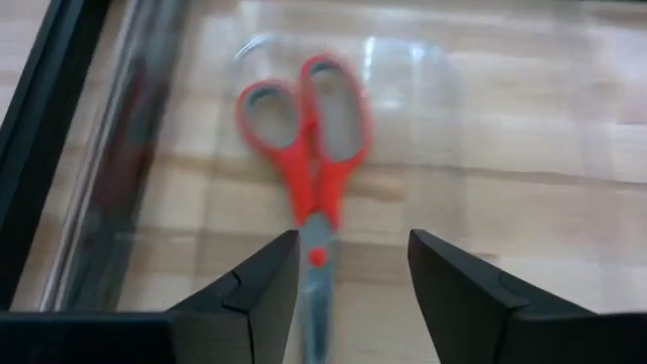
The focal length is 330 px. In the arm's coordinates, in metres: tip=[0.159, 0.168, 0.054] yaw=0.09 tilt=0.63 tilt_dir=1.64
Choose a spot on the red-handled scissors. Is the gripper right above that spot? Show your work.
Red-handled scissors: pixel (307, 142)
Where the gripper would land: (344, 255)
Error right in the image ≈ -0.020 m
Error up in the image ≈ 0.062 m
Image right, in the arm's axes = (cos(yaw), sin(yaw)) = (cos(0.09), sin(0.09)) = (0.996, 0.090)
Image up, in the arm's axes = (-sin(yaw), cos(yaw)) = (-0.090, 0.996)
Move = error right × image right + error up × image up = -0.020 × (0.996, 0.090) + 0.062 × (-0.090, 0.996) = (-0.026, 0.060) m
Goal = tip + move = (0.159, 0.168) + (-0.026, 0.060) = (0.133, 0.228) m
Length of the move = √((-0.026)² + 0.060²) = 0.065 m
Lined up (within 0.02 m)? 0.065 ≥ 0.02, so no
